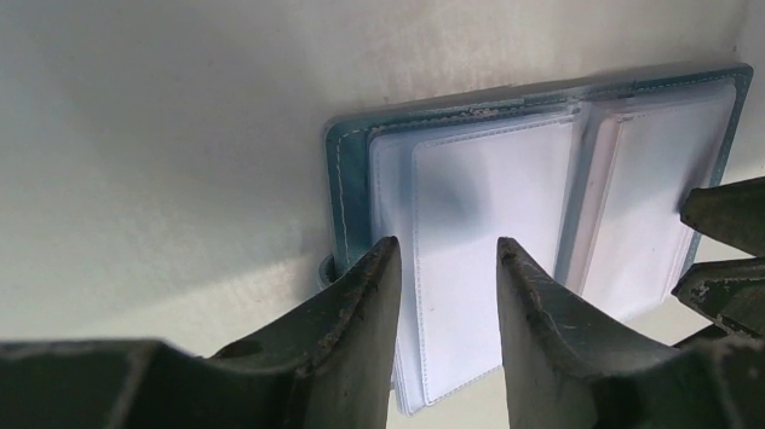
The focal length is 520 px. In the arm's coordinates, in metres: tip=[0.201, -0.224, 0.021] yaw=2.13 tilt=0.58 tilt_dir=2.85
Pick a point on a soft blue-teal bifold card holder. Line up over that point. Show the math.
Soft blue-teal bifold card holder: at (557, 167)
Where the gripper would land: (437, 237)
Gap right in the image ≈ 0.043 m
Gap up in the image ≈ 0.013 m
Image right, in the arm's axes = (cos(yaw), sin(yaw)) = (cos(2.13), sin(2.13)) = (-0.531, 0.848)
Image up, in the arm's axes = (-sin(yaw), cos(yaw)) = (-0.848, -0.531)
Move = gap right · image right + gap up · image up = 0.043 · (-0.531, 0.848) + 0.013 · (-0.848, -0.531) = (-0.034, 0.030) m
Goal = tip + move = (0.201, -0.224) + (-0.034, 0.030) = (0.167, -0.194) m
Distance to move = √((-0.034)² + 0.030²) = 0.045 m
Already lined up (within 0.02 m)? 0.045 ≥ 0.02, so no
